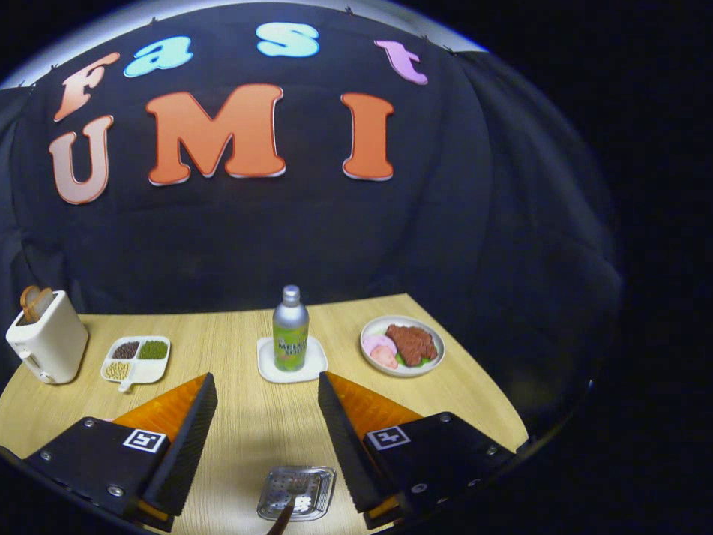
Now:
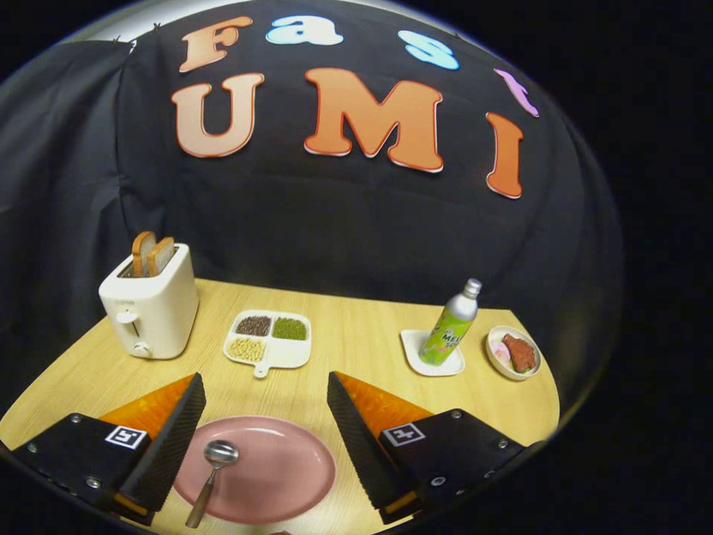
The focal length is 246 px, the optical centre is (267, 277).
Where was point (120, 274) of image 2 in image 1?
[18, 322]
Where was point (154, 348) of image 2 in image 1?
[53, 376]
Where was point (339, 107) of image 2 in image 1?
[175, 133]
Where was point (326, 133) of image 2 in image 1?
[166, 163]
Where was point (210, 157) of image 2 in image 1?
[82, 203]
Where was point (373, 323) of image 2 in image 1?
[235, 334]
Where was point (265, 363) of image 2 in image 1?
[128, 380]
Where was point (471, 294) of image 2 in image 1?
[290, 302]
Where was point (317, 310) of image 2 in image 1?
[184, 329]
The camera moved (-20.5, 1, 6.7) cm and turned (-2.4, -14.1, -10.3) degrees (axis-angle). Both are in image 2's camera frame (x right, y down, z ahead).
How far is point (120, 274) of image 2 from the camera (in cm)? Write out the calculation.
In image 1: (18, 322)
Lens distortion: too large to triangulate
Depth ≈ 36.9 cm
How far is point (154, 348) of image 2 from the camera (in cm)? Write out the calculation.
In image 1: (53, 376)
Lens distortion: too large to triangulate
Depth ≈ 37.9 cm
